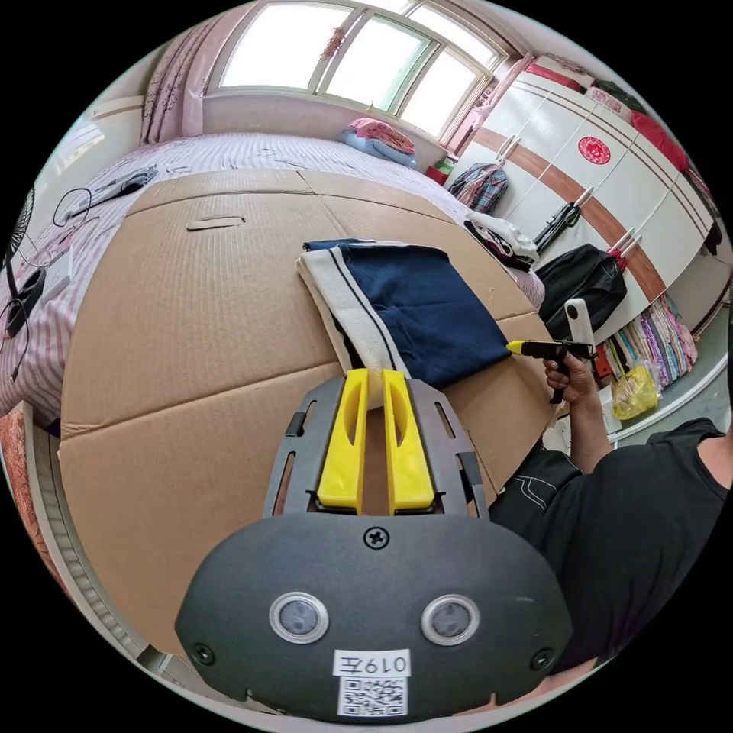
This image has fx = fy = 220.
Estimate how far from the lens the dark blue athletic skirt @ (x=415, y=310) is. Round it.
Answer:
31 cm
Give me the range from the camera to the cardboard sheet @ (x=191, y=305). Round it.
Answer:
21 cm
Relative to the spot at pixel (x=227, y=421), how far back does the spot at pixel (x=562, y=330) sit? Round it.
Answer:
125 cm
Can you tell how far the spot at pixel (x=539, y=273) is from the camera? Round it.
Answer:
152 cm
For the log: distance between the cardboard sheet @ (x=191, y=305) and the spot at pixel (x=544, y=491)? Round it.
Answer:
56 cm
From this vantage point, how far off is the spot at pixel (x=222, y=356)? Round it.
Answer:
20 cm
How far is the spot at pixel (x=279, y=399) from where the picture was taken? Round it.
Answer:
21 cm
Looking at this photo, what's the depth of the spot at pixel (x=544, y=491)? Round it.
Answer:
23 cm
